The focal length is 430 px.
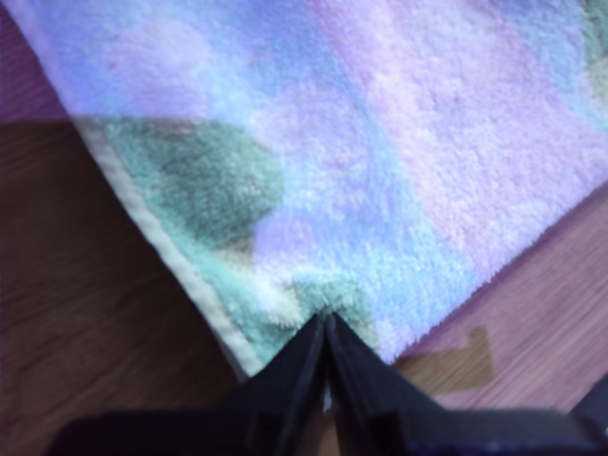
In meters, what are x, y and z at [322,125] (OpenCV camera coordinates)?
(0.004, -0.035, 0.139)

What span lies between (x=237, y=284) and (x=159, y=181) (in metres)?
0.037

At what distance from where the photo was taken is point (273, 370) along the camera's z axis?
0.095m

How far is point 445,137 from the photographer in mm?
153

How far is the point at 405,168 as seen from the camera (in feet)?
0.477

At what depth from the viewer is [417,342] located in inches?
5.65

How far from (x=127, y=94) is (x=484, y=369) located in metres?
0.146

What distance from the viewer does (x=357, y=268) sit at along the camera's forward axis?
0.136 m

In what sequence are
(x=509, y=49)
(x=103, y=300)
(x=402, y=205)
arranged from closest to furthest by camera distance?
(x=103, y=300) → (x=402, y=205) → (x=509, y=49)

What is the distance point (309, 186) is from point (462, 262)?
5.8 centimetres

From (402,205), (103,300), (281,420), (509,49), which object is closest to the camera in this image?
(281,420)

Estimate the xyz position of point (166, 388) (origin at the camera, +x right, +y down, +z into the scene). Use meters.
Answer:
(-0.041, 0.044, 0.123)

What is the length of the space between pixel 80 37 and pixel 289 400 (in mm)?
116

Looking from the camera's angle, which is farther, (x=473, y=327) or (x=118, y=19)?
(x=473, y=327)

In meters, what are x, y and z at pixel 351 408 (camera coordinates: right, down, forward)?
(0.008, 0.036, 0.089)

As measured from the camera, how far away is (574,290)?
0.547 ft

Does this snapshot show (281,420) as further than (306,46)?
No

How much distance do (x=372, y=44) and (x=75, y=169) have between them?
10.3 centimetres

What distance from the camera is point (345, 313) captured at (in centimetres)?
13.3

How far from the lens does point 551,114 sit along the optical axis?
0.545 feet

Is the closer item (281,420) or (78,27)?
(281,420)

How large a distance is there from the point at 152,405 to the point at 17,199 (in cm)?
6.8

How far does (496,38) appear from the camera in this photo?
0.164m
